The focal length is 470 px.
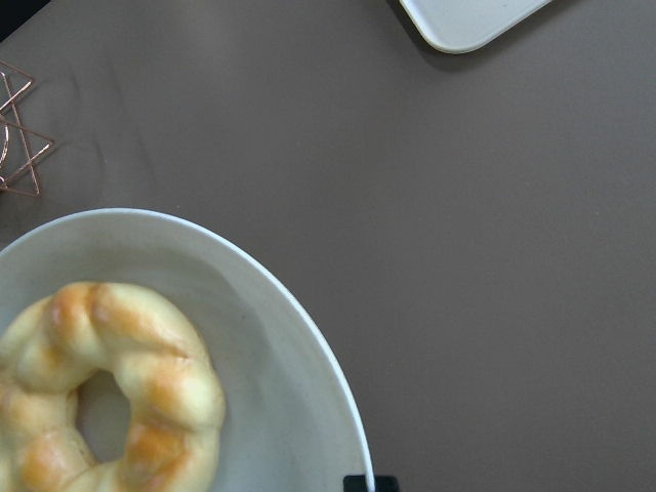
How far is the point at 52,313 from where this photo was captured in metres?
0.185

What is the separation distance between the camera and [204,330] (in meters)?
0.189

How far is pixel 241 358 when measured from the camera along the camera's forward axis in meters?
0.185

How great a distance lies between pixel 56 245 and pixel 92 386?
60mm

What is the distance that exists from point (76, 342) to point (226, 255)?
0.220 feet

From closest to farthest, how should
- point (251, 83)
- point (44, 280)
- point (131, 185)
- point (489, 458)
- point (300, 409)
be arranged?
point (300, 409)
point (44, 280)
point (489, 458)
point (251, 83)
point (131, 185)

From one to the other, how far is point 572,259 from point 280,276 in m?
0.219

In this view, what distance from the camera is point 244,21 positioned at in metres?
0.442

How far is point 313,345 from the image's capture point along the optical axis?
0.170 meters

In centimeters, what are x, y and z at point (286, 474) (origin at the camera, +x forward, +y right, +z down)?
(18.2, -1.6, 8.8)

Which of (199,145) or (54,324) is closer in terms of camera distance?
(54,324)

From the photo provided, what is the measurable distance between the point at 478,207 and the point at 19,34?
0.561 meters

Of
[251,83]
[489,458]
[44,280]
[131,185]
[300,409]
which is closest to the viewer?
[300,409]

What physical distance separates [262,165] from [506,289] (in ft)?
0.737

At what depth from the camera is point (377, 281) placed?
36.6 cm

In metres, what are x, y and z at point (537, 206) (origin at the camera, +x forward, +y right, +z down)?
(0.333, 0.146, -0.027)

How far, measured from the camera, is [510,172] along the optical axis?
342 millimetres

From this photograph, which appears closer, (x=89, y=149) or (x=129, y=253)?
(x=129, y=253)

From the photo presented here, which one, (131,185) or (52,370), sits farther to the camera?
(131,185)

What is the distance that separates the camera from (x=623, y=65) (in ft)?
1.068

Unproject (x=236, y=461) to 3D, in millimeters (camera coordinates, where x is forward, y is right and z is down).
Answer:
(186, -36, 85)

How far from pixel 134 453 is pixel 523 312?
0.850 ft

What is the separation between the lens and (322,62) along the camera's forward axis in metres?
0.407
